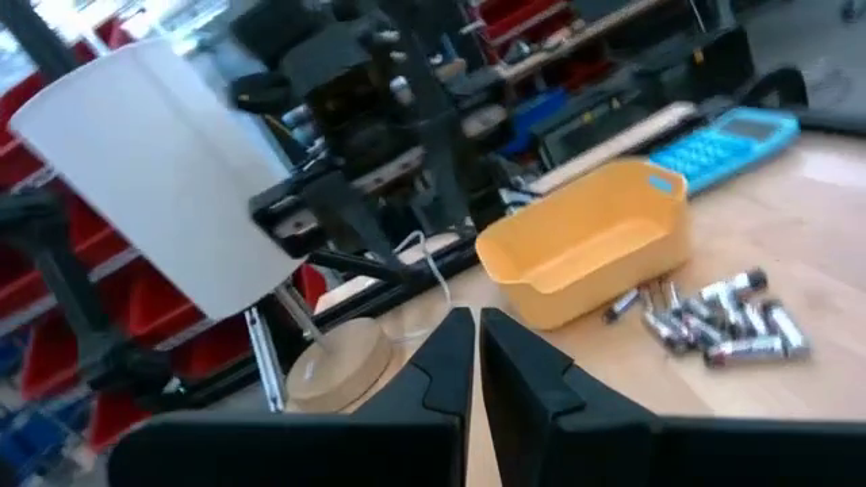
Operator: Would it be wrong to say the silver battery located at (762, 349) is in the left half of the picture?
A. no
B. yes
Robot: B
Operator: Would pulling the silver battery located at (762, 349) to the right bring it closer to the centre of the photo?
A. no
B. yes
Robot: A
